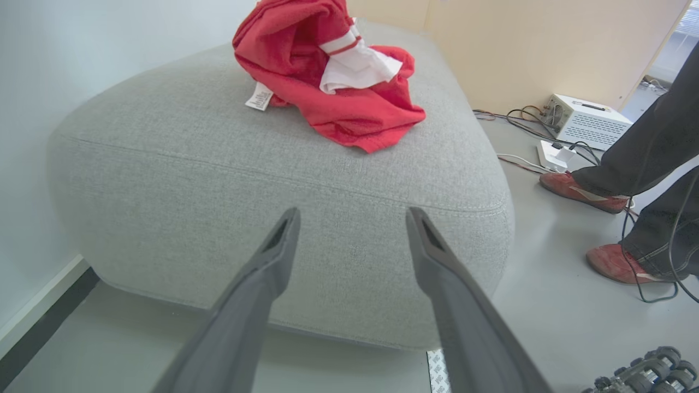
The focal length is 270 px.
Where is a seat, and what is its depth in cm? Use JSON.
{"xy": [218, 163], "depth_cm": 25.3}
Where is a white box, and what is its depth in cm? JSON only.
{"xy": [587, 120], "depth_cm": 110.6}
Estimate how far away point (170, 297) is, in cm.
32.5
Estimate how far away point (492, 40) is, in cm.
112.9
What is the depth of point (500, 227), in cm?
27.1
